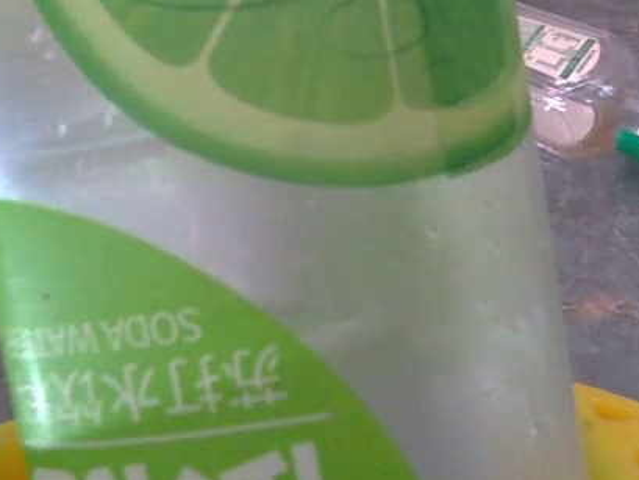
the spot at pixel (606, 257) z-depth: 30.4 cm
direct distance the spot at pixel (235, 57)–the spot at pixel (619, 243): 30.5 cm
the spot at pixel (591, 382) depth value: 28.1 cm
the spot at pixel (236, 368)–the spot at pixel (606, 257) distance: 29.7 cm
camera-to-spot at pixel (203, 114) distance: 4.8 cm
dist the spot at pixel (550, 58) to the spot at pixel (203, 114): 29.4 cm
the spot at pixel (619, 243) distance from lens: 30.5 cm
